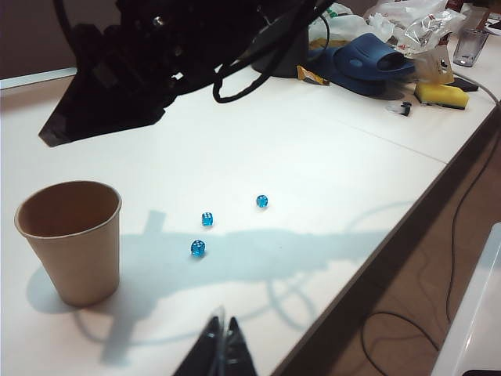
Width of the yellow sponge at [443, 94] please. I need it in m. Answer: It's about 0.046 m across.
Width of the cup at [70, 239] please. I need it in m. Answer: It's about 0.069 m across.
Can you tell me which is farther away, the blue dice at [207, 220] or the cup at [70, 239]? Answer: My answer is the blue dice.
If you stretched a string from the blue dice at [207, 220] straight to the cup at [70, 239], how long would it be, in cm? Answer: It's about 17.7 cm.
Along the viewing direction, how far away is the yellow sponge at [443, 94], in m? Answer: It's about 0.836 m away.
